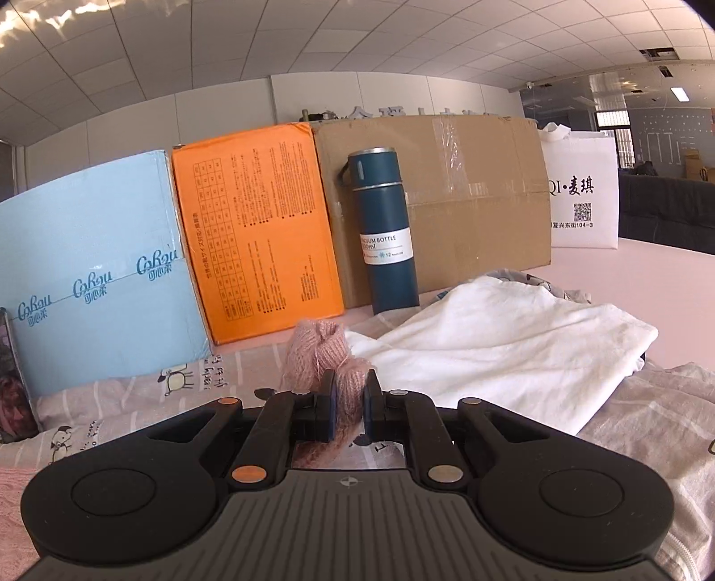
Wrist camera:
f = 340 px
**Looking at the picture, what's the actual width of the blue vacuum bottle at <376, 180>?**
6.4 cm.

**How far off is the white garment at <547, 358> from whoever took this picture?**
21.0 cm.

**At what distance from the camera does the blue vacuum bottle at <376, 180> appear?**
39.0 cm.

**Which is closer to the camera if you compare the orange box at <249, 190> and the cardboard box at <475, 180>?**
The orange box.

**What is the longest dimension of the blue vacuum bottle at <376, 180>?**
20.8 cm.

